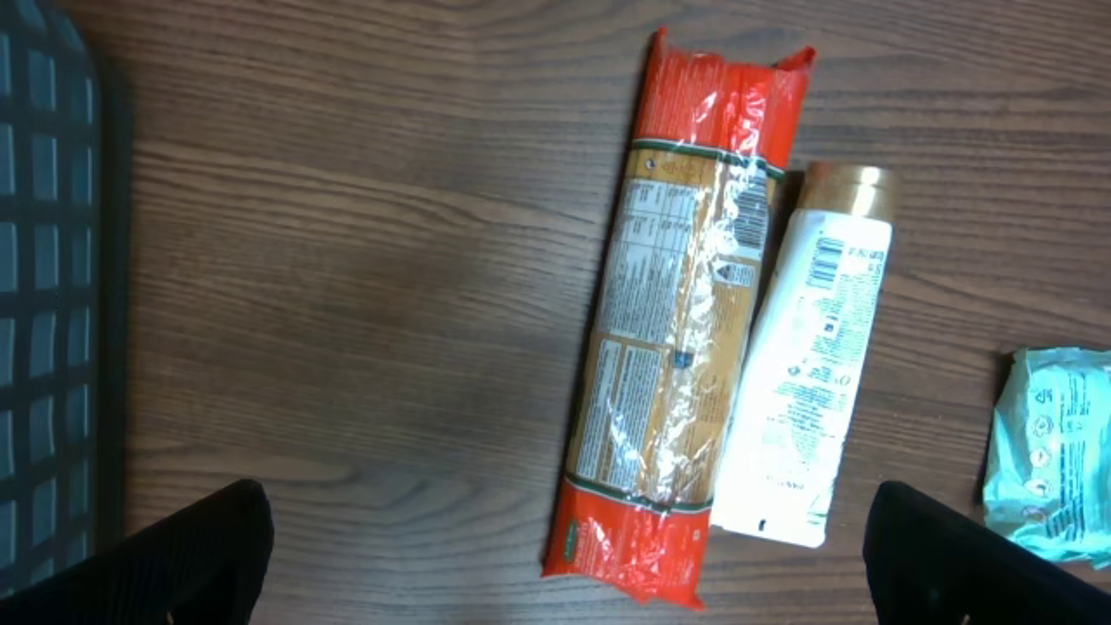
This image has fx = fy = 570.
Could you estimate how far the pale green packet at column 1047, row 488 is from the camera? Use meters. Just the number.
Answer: 0.320
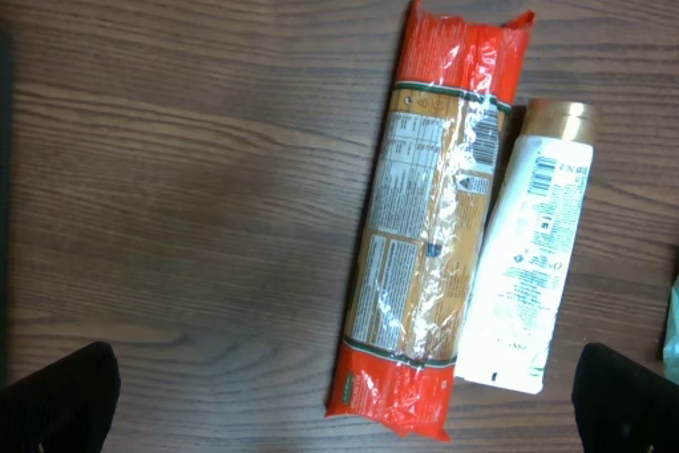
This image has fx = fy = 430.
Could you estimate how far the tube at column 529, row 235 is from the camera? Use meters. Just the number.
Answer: 0.296
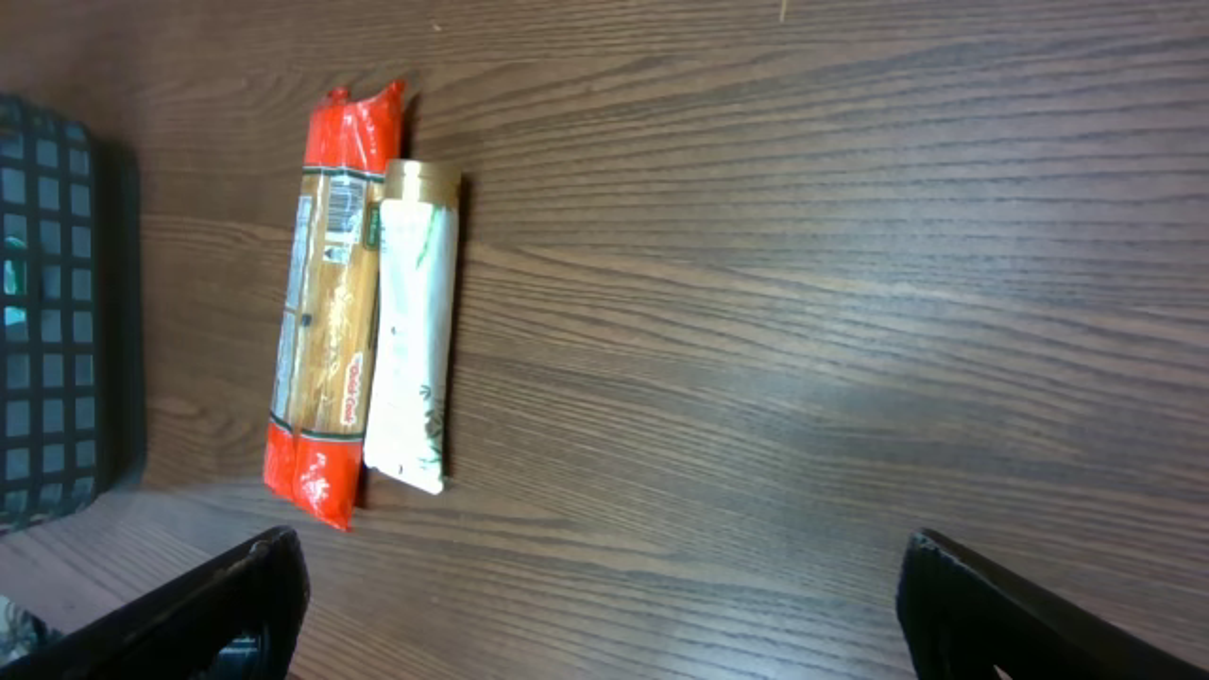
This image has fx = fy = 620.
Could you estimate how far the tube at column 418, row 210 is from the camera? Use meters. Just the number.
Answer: 0.379
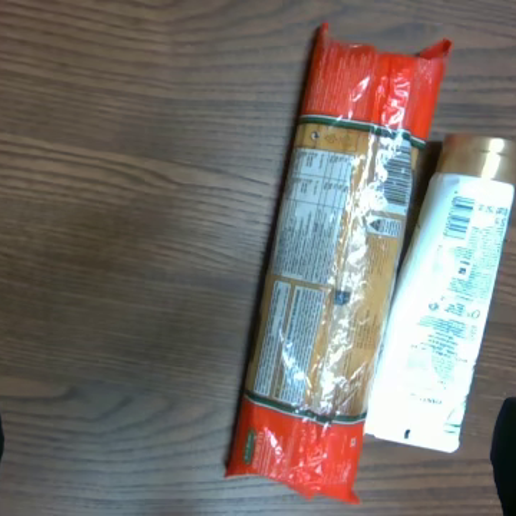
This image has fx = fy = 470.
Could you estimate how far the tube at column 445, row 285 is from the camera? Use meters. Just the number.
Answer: 0.296
